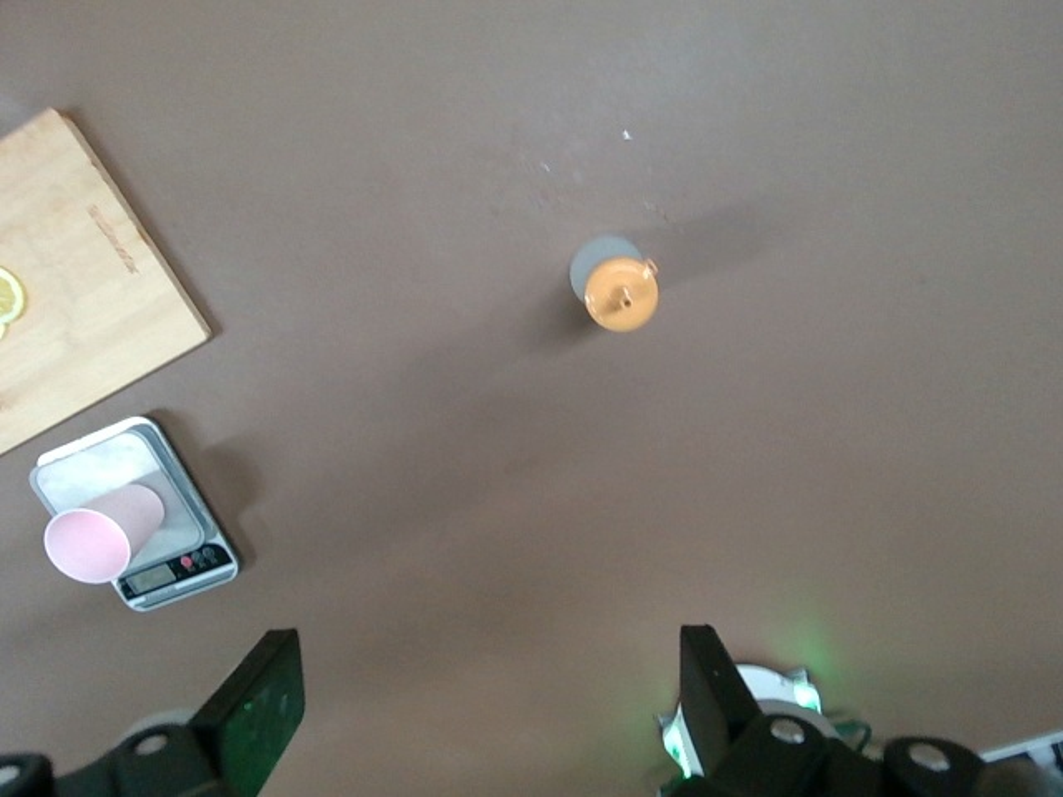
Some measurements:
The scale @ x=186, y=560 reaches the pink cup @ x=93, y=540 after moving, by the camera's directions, 2.0 cm left, 4.8 cm up and 12.2 cm back.
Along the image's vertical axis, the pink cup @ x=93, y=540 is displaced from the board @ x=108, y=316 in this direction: down.
